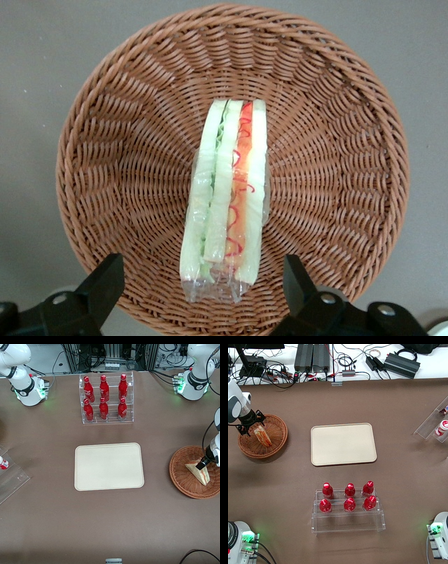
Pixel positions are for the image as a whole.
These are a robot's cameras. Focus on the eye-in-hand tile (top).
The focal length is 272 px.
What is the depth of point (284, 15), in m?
0.199
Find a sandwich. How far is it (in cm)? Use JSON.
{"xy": [228, 189], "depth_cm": 18.4}
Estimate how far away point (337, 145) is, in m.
0.259
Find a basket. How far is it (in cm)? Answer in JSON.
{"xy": [119, 175], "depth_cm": 26.8}
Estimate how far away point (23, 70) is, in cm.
26.3
